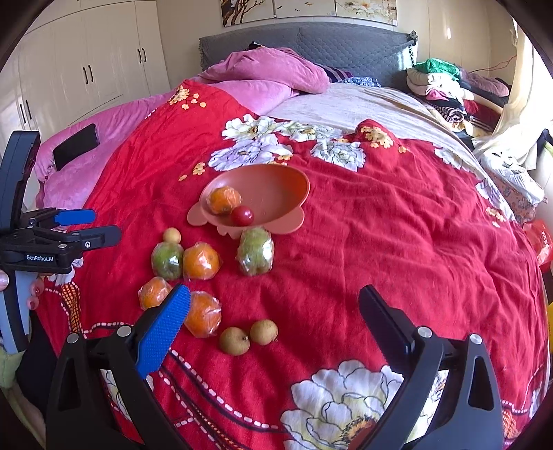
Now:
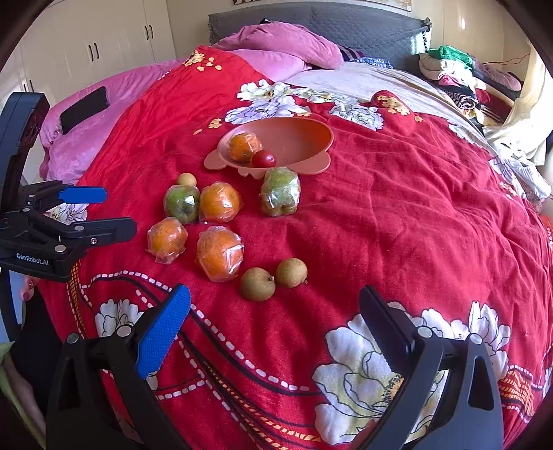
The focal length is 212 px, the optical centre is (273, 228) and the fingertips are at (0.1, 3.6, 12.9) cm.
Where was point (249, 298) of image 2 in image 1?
[228, 352]
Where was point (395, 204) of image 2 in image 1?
[368, 258]
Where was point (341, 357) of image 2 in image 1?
[304, 405]
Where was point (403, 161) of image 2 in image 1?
[381, 205]
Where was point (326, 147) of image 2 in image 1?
[301, 202]
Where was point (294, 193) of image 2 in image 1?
[268, 255]
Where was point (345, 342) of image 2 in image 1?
[307, 393]
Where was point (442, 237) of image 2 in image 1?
[412, 292]
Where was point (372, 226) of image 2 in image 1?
[340, 287]
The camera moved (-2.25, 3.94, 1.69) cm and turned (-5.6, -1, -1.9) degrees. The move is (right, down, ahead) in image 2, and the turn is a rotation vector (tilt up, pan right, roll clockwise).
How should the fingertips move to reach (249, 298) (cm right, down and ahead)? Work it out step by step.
In image 1: (228, 352)
Lens distortion: too large to triangulate
Depth by eye ≈ 15.1 cm
Right of the camera ≈ -1.8 cm
Down from the camera ≈ 5.2 cm
From the fingertips = (right, down, depth) - fingertips = (-1.8, 5.2, 15.1) - (0.1, 3.6, 12.9) = (-1.9, 1.6, 2.2) cm
Between the fingers? no
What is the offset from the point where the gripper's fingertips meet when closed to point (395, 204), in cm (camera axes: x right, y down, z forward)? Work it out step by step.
In image 1: (368, 258)
Lens distortion: too large to triangulate
Depth by eye ≈ 19.1 cm
Right of the camera ≈ 12.5 cm
Down from the camera ≈ -2.4 cm
From the fingertips = (right, down, depth) - fingertips = (12.5, -2.4, 19.1) - (0.1, 3.6, 12.9) = (12.4, -6.0, 6.2) cm
Between the fingers? no
